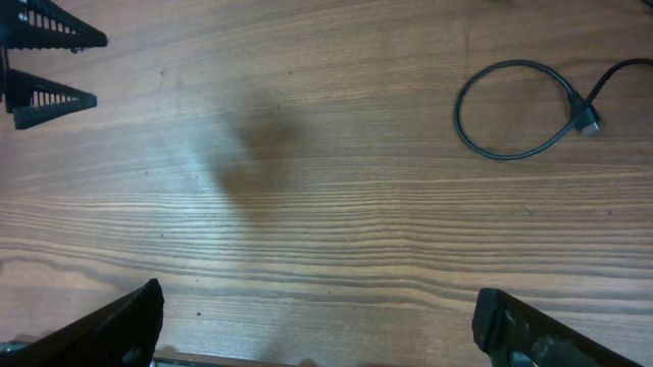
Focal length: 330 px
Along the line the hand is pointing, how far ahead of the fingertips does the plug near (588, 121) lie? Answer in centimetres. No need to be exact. 28 centimetres.
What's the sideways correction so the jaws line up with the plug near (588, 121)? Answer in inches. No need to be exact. 11 inches to the right.
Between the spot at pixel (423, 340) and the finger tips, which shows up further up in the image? The finger tips.
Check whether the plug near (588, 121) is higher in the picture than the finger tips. Yes.
